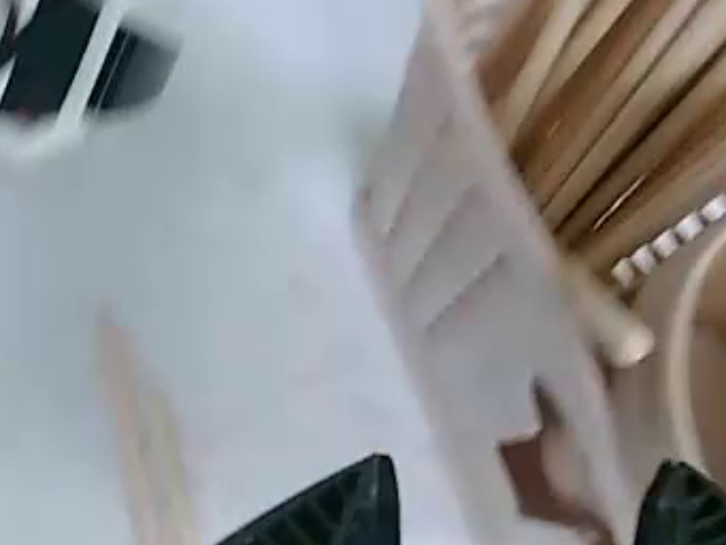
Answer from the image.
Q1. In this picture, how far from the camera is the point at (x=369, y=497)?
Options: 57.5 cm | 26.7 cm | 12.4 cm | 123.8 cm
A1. 12.4 cm

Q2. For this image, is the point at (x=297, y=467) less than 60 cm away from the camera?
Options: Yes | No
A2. Yes

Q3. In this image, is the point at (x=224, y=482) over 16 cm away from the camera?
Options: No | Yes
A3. Yes

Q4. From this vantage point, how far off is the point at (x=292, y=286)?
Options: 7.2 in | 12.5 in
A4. 12.5 in

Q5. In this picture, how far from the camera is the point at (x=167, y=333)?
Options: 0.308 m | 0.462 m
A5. 0.308 m

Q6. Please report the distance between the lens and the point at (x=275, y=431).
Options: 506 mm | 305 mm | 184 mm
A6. 305 mm

